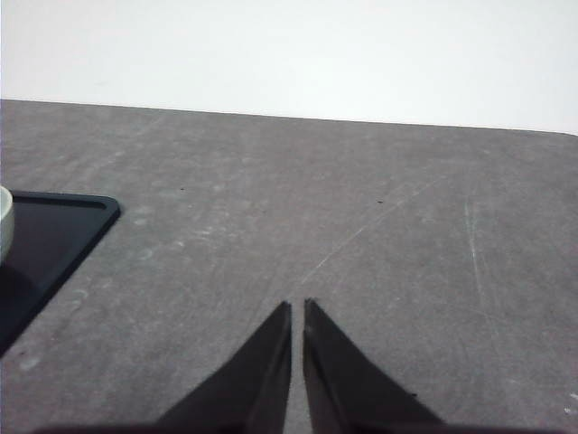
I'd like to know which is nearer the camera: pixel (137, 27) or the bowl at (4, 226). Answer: the bowl at (4, 226)
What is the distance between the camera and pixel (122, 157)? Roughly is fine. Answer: 53 cm
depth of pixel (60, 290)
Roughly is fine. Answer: 31 cm
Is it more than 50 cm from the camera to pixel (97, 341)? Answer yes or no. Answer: no
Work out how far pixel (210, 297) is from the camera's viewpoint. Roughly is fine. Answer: 32 cm
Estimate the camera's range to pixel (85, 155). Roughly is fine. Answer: 53 cm
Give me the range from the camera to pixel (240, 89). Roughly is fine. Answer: 69 cm
